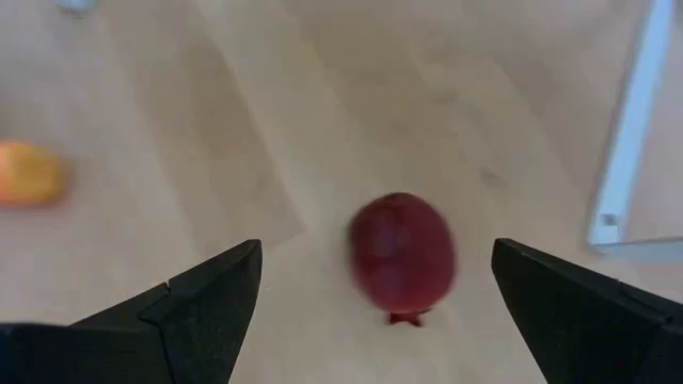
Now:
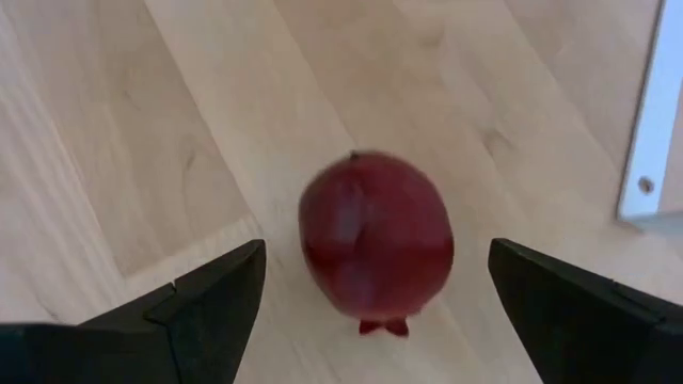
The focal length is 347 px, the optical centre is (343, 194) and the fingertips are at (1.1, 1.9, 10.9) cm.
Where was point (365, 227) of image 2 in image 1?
[399, 248]
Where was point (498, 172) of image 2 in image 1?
[494, 203]
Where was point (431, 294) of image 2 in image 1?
[442, 296]
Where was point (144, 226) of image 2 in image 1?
[222, 235]
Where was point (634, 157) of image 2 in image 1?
[599, 198]
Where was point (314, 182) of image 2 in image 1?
[360, 213]
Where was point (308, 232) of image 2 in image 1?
[357, 248]
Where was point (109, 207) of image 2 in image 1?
[197, 221]
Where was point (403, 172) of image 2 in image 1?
[425, 212]
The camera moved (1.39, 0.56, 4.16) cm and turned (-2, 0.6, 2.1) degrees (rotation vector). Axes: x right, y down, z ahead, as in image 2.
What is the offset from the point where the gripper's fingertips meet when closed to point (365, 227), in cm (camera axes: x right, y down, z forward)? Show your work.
In image 1: (399, 248)
Lens distortion: small
Corrected for the turn = (399, 248) rotated by (2, -0.6, -2.1) degrees = (397, 234)
Disparity in x = 397 - 365 = 32 px
Pixels from centre = 397 - 343 = 54 px
Depth = (focal length × move right - pixels from centre × move ahead) / disparity = (347 × 1.39 - 54 × 4.16) / 32 = (482.33 - 224.64) / 32 = 257.69 / 32 = 8.1 cm
Right of the camera = (x - centre x) × depth / focal length = (365 - 343) × 8.1 / 347 = 0.5 cm
Down from the camera = (y - centre y) × depth / focal length = (227 - 194) × 8.1 / 347 = 0.8 cm
Offset = (right, down, depth) - fingertips = (0.5, 0.8, 8.1) - (1.1, 1.9, 10.9) = (-0.6, -1.1, -2.8) cm
Between the fingers? no
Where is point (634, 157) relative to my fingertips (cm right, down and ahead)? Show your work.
In image 1: (599, 198)
Lens distortion: small
Corrected for the turn = (599, 198) rotated by (2, -0.6, -2.1) degrees = (593, 177)
Disparity in x = 593 - 634 = -41 px
Pixels from centre = 593 - 343 = 250 px
Depth = (focal length × move right - pixels from centre × move ahead) / disparity = (347 × 1.39 - 250 × 4.16) / (-41) = (482.33 - 1040) / (-41) = -557.67 / (-41) = 13.6 cm
Right of the camera ≈ 11.6 cm
Down from the camera ≈ -1.5 cm
Offset = (right, down, depth) - fingertips = (11.6, -1.5, 13.6) - (1.1, 1.9, 10.9) = (10.5, -3.4, 2.7) cm
Between the fingers? no
